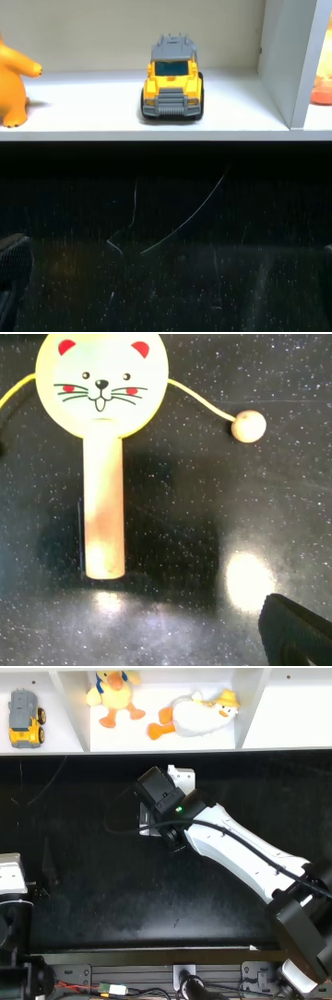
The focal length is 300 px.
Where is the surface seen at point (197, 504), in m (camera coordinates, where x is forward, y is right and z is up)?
(0.130, 0.013, -0.002)

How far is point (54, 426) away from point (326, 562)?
5.01 inches

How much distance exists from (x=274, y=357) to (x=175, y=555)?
0.290 ft

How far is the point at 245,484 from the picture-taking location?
0.430ft

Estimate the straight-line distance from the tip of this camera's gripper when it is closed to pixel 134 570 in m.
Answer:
0.03

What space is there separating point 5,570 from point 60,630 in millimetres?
36

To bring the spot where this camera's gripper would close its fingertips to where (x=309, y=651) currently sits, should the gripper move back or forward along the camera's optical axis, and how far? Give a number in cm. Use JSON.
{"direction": "back", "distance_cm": 1.9}

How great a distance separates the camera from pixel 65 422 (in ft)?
0.33

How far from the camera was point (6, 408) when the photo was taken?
117 millimetres

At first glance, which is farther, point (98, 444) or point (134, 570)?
point (134, 570)

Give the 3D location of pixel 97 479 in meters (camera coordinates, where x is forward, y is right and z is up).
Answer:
(0.100, -0.023, 0.007)

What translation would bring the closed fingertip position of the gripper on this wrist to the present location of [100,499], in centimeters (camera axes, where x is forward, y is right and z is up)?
(0.3, -0.7, 3.2)

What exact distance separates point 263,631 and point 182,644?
0.152 ft

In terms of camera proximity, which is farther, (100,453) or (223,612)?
(223,612)

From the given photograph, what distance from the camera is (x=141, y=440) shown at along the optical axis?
124 millimetres

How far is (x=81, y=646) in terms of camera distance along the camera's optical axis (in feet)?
0.43

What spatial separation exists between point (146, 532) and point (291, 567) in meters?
0.06

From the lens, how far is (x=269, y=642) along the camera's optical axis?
97mm

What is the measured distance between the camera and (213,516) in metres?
0.13

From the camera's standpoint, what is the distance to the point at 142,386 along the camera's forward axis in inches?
4.01

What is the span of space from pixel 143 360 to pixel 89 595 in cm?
9.6

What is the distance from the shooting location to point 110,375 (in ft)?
0.33

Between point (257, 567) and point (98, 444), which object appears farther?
point (257, 567)

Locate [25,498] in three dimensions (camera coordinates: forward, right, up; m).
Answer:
(0.122, -0.060, 0.001)

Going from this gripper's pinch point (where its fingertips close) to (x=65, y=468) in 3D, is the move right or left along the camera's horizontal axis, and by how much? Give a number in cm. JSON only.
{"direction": "left", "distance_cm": 2.7}
